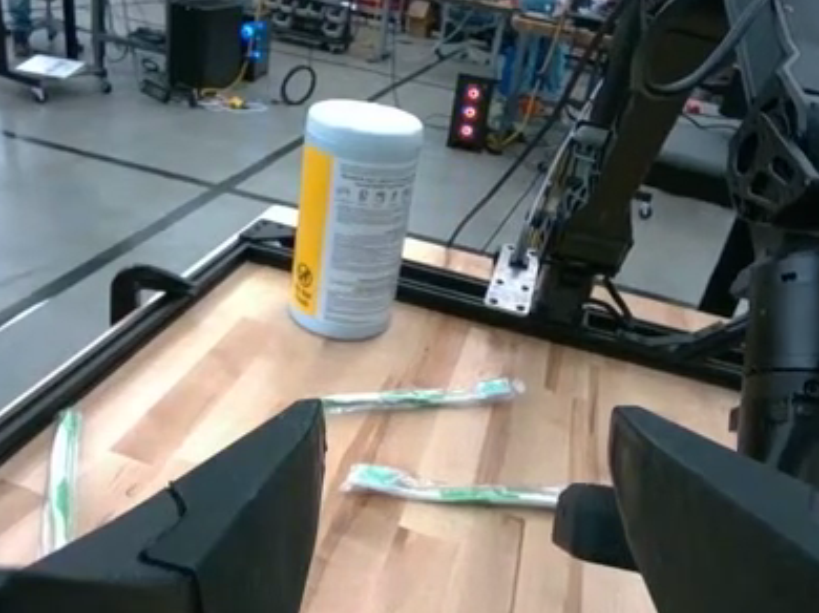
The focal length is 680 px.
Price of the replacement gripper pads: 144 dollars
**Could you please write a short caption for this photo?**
A robot gripper reaches over a workbench holding wrapped toothbrushes and a tub with a yellow stripe.

**what depth is the canister seen at 358,217 at**
About 617 millimetres

**Looking at the canister seen at 358,217, how wide is it?**
About 105 millimetres

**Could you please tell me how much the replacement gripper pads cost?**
The replacement gripper pads cost 144 dollars.

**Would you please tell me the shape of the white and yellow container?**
An upright cylinder

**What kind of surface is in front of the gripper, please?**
It is a light wooden tabletop with a black frame along its edges.

